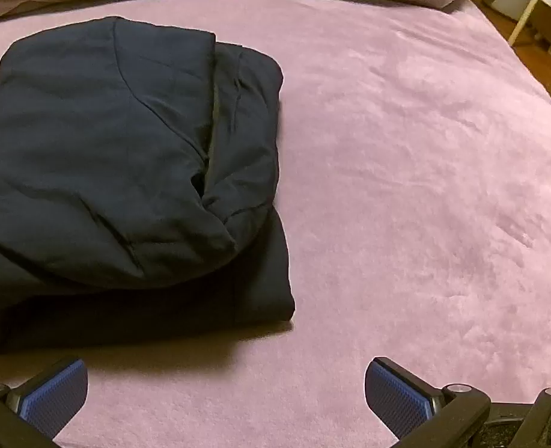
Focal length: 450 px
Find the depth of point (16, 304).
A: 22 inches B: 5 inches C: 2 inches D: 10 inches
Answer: D
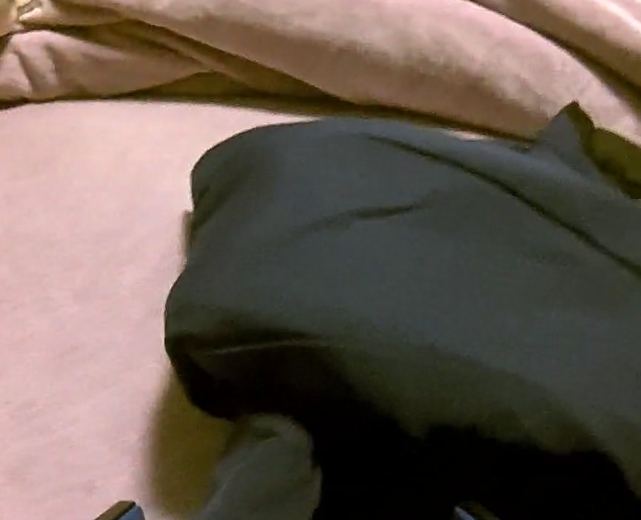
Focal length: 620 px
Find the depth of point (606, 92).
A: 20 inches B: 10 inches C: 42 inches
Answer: A
